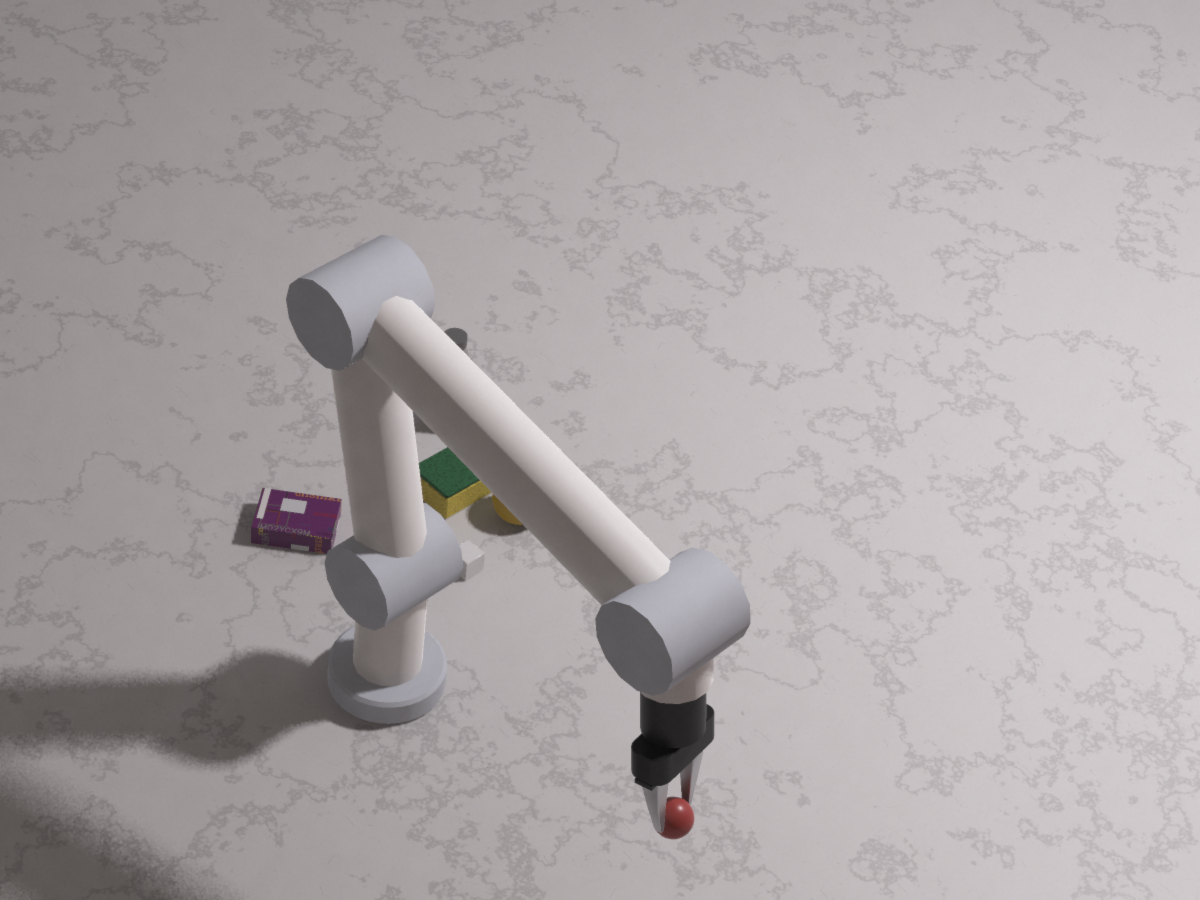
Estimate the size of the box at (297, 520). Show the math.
Physical span ≈ 9.7 cm
Opposite edges: (255, 515), (337, 526)
Span in the image = √((337 - 255)² + (526 - 515)²) = 83 px
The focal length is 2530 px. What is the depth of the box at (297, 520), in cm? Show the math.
Depth = focal length × physical span / span in the image = 2530 × 9.7 / 83 = 295.7 cm
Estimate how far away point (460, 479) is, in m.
3.03
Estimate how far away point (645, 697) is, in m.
2.42
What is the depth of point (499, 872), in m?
2.66
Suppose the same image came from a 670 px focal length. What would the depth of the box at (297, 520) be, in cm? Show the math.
Depth = focal length × physical span / span in the image = 670 × 9.7 / 83 = 78.3 cm
